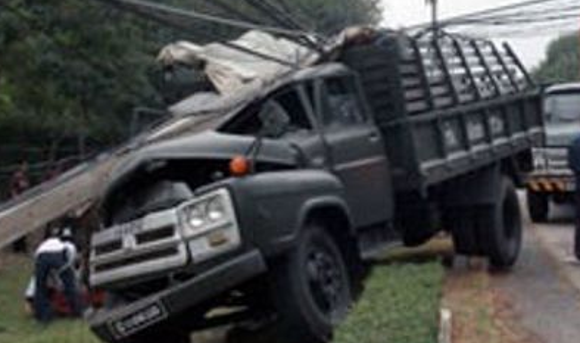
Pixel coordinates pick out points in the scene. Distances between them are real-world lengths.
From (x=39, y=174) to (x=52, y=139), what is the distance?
1594mm

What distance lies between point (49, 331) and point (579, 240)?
6.35 meters

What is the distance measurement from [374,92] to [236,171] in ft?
10.1

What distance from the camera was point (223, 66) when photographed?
46.1 feet

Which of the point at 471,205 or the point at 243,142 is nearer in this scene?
the point at 243,142

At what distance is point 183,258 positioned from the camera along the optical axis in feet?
29.3

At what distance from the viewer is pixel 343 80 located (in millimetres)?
11411

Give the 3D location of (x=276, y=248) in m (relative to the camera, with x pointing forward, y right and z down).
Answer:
(9.05, -0.10, 0.57)

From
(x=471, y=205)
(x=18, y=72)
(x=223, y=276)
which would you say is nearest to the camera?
(x=223, y=276)

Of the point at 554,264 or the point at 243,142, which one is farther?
the point at 554,264

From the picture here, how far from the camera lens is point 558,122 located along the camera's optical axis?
19416 mm

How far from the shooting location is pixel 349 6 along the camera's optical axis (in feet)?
148

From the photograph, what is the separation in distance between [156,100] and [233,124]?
16331 mm

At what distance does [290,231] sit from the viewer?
9.18 metres

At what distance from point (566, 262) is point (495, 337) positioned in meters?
4.92

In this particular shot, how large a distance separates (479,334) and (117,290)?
2848 mm

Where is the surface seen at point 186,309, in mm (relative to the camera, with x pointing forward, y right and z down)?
(9101, -771, 1031)

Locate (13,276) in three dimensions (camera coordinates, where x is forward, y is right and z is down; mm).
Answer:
(20611, -4609, 1747)

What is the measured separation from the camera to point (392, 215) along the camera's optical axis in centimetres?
1157

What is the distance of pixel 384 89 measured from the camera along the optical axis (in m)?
11.7

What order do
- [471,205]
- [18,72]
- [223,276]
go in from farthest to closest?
1. [18,72]
2. [471,205]
3. [223,276]

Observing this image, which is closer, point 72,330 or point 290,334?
point 290,334

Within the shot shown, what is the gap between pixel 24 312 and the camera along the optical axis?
55.7 feet
